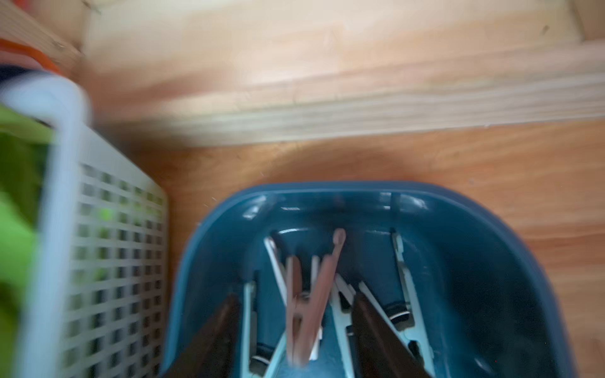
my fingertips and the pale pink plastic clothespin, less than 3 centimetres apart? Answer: No.
